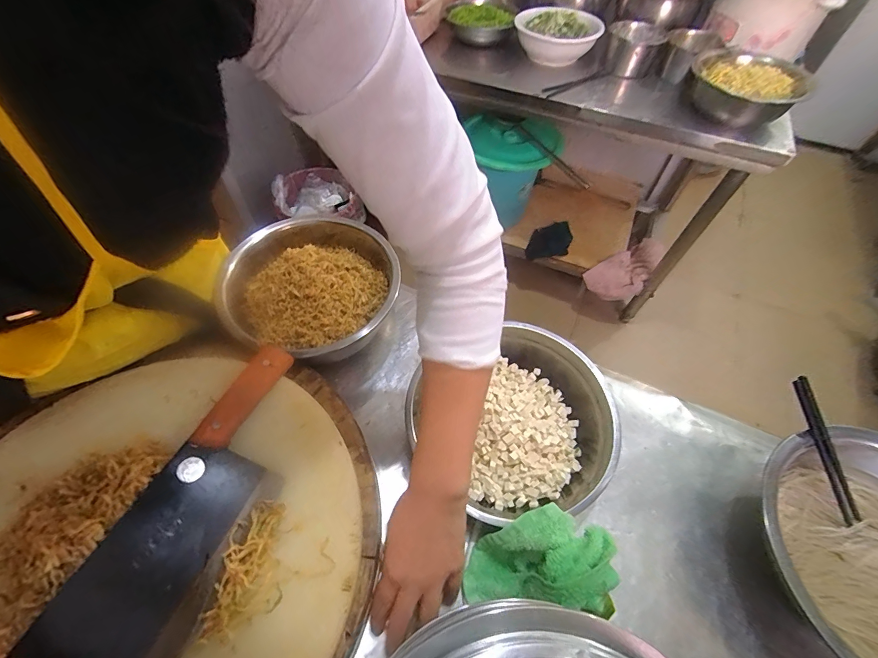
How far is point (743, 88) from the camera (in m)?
0.829
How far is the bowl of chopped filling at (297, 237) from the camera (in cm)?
54.2
